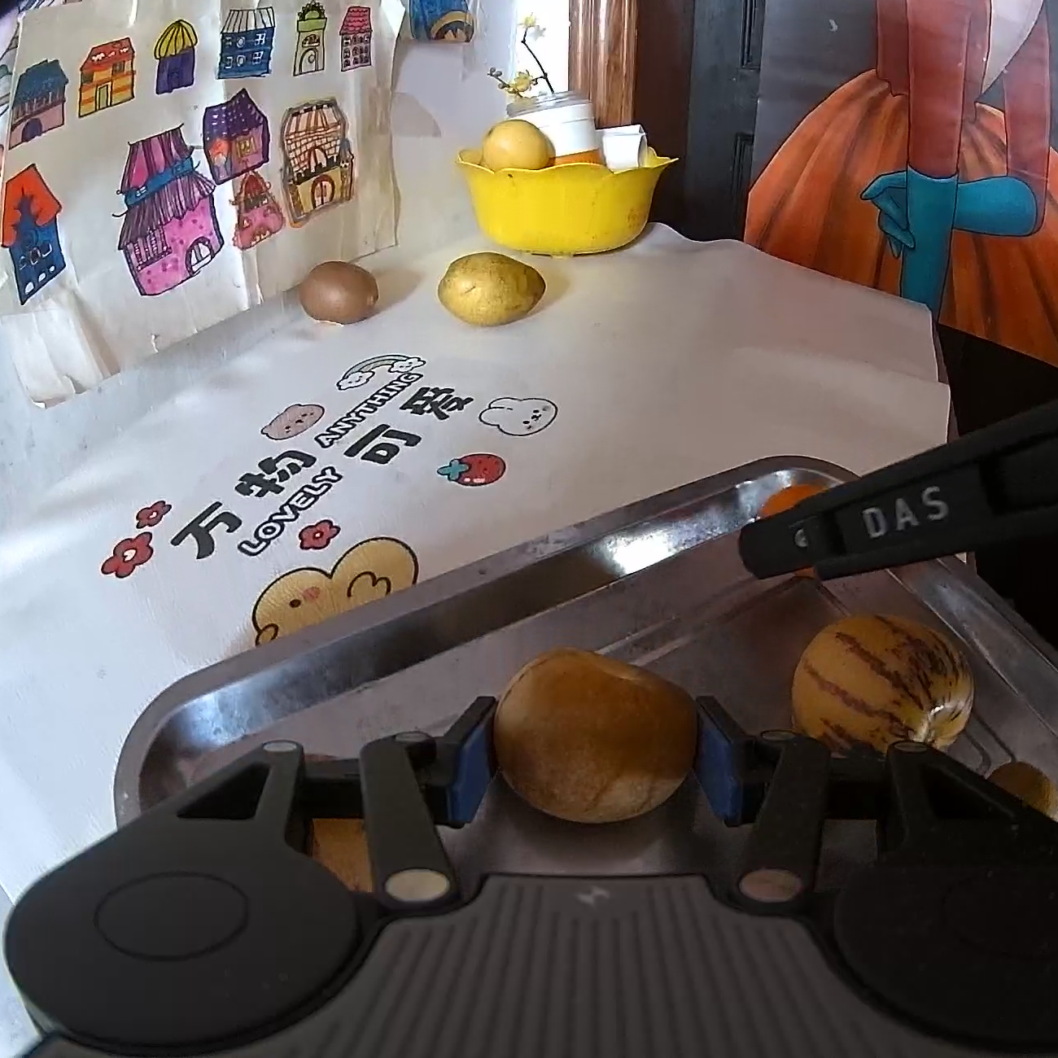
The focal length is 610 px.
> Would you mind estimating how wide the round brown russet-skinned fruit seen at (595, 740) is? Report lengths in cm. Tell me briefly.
Maybe 4.6 cm.
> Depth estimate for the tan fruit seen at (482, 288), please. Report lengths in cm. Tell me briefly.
Depth: 37.0 cm.
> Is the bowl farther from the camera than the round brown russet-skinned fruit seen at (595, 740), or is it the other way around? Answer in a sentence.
The more distant is the bowl.
